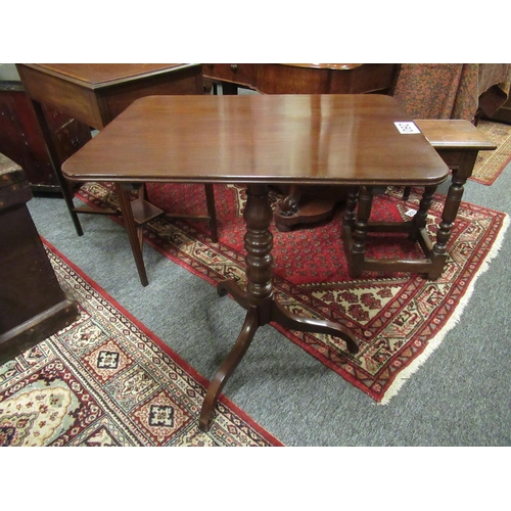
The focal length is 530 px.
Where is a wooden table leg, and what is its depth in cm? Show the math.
Position in the image: (261, 298)
Edge pixels: (207, 429), (267, 186)
Size in pixels = √((267 − 207)² + (429 − 186)²) = 250 px
Real size ≈ 59.8 cm
Depth = focal length × real size / size in pixels = 530 × 59.8 / 250 = 126.8 cm
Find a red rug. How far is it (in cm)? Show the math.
Position in the image: (327, 282)
Edge pixels: (82, 196), (462, 310)
Size in pixels = √((462 − 82)² + (310 − 196)²) = 397 px
Real size ≈ 120.8 cm
Depth = focal length × real size / size in pixels = 530 × 120.8 / 397 = 161.3 cm
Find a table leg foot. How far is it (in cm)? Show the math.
Position in the image: (228, 368)
Edge pixels: (198, 427), (257, 309)
Size in pixels = √((257 − 198)² + (427 − 309)²) = 132 px
Real size ≈ 31.7 cm
Depth = focal length × real size / size in pixels = 530 × 31.7 / 132 = 127.3 cm
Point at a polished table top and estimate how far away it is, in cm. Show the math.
Position in the image: (259, 143)
Edge pixels: (65, 161), (427, 143)
Size in pixels = √((427 − 65)² + (161 − 143)²) = 362 px
Real size ≈ 70.8 cm
Depth = focal length × real size / size in pixels = 530 × 70.8 / 362 = 103.7 cm
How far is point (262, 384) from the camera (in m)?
1.312
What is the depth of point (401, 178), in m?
0.930
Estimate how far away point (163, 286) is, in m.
1.604
